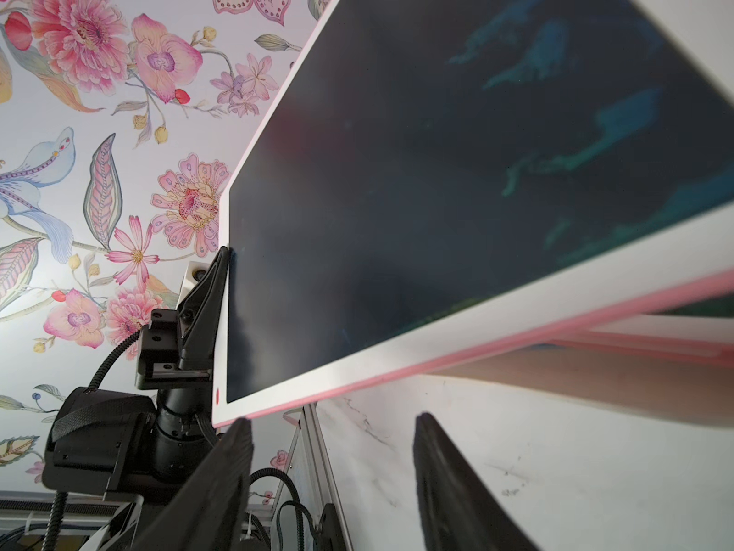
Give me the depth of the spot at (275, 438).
62.7 cm

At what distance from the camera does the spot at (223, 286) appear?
21.9 cm

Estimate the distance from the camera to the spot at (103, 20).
37.6 cm

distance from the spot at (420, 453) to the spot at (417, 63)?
12.0 cm

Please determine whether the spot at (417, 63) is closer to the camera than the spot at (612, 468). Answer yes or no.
yes

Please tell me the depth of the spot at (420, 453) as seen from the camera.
8.7 cm

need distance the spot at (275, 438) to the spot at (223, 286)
51.7 cm

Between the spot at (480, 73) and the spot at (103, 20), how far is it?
56.3 cm

